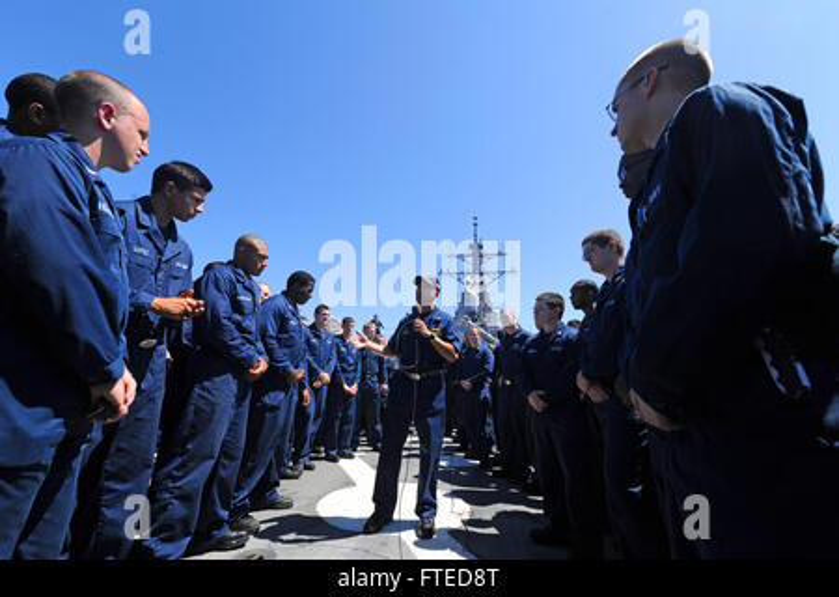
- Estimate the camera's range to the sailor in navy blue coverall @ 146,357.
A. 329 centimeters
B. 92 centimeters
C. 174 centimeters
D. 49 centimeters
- C
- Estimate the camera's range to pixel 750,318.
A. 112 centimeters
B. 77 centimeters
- B
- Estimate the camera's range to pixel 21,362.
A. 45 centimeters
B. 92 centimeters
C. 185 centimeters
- B
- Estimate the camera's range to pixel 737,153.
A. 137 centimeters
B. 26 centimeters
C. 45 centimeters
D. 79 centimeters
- D
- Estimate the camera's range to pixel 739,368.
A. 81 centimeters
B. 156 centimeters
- A
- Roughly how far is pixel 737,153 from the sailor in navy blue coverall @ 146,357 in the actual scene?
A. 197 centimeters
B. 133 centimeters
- A
